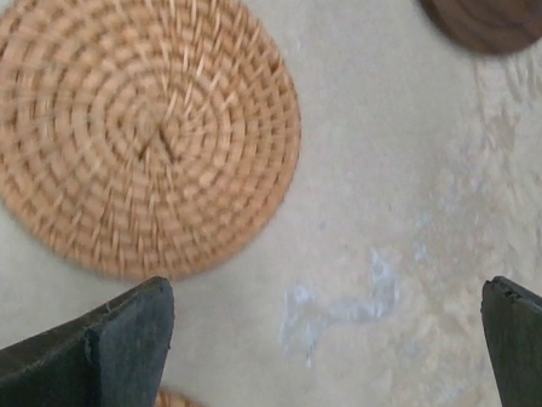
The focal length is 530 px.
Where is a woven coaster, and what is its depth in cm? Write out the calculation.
Location: (137, 114)
Endpoints: (20, 223), (249, 13)
Size in pixels = √((249 − 20)² + (223 − 13)²) = 311 px
Real size ≈ 9.6 cm
Depth = focal length × real size / size in pixels = 530 × 9.6 / 311 = 16.4 cm
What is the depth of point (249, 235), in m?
0.189
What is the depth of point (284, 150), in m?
0.187
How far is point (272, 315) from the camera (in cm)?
20.6
